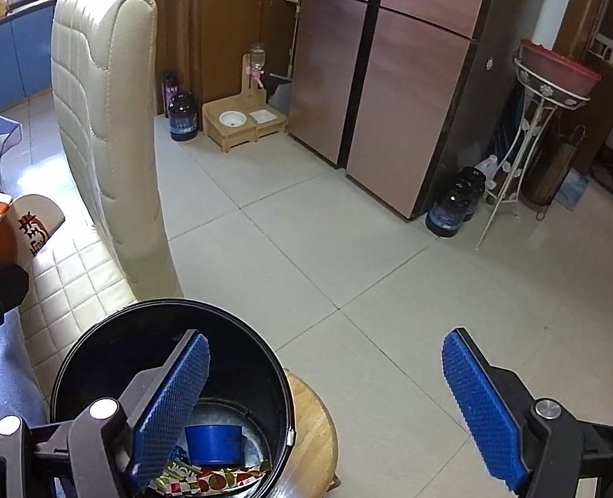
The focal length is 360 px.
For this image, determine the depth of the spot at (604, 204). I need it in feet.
about 6.3 feet
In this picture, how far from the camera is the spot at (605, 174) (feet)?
about 7.2 feet
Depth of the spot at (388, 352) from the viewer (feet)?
about 3.5 feet
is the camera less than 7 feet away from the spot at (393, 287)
yes
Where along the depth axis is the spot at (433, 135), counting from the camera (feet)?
about 3.9 feet
